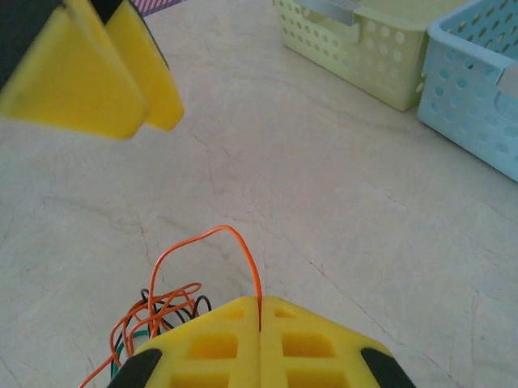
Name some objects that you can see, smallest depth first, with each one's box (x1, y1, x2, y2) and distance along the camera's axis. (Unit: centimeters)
- light blue plastic basket: [418, 0, 518, 181], 21.7 cm
- light green plastic basket: [274, 0, 466, 111], 26.2 cm

